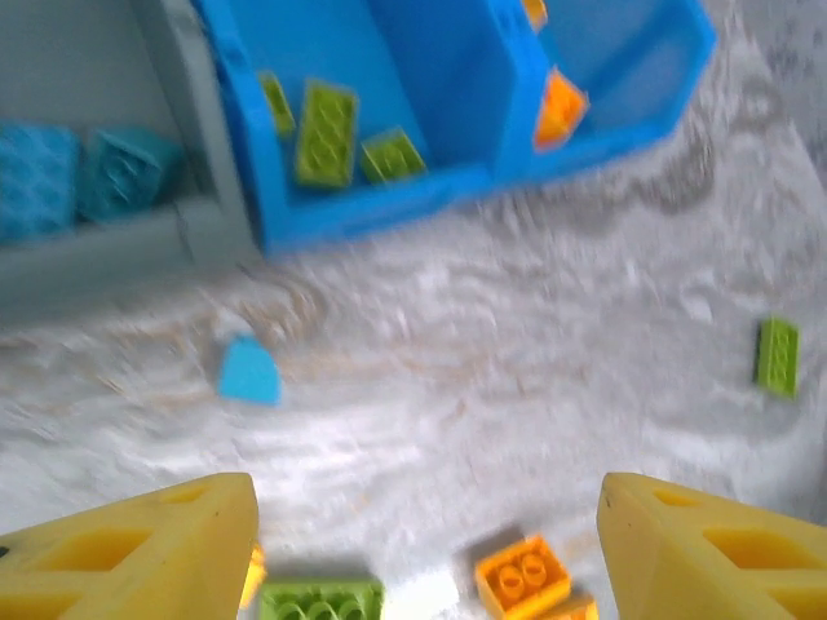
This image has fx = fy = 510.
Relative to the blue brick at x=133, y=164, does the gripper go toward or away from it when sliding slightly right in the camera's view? away from
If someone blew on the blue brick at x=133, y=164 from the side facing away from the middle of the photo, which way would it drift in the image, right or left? right
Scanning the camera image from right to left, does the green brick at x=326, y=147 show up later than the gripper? yes
